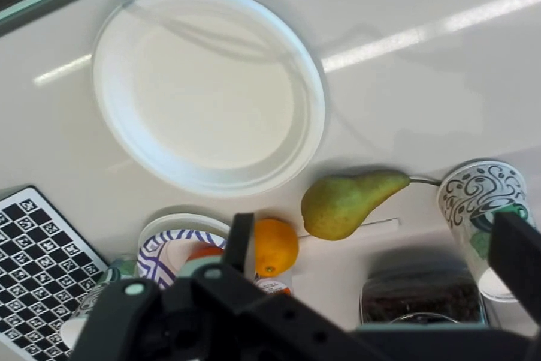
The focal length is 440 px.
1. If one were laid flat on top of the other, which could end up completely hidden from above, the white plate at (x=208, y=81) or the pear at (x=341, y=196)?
the pear
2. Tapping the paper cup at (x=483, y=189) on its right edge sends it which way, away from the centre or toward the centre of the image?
toward the centre
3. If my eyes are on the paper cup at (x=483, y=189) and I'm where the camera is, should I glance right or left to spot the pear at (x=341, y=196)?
left
